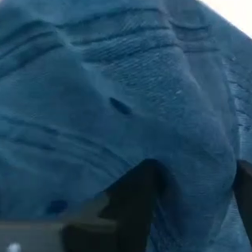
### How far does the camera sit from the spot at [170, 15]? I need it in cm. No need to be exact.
11cm

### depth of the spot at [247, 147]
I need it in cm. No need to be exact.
10cm

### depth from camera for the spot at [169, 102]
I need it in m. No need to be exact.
0.10m

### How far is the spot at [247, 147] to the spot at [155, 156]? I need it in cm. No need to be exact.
4cm

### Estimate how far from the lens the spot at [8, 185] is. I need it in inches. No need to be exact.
5in

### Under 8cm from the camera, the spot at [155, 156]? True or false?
false

